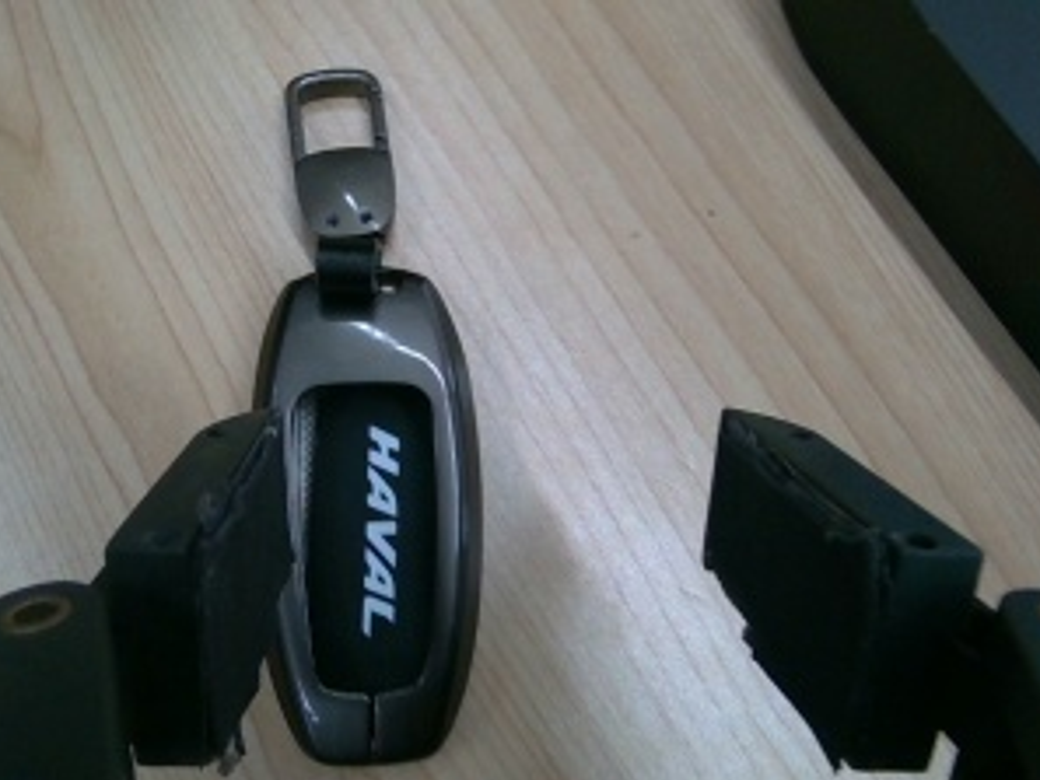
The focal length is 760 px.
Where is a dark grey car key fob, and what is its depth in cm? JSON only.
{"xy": [365, 379], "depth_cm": 13.6}
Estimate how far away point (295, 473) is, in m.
0.136
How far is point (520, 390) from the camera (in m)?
0.157
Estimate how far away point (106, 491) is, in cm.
14.9
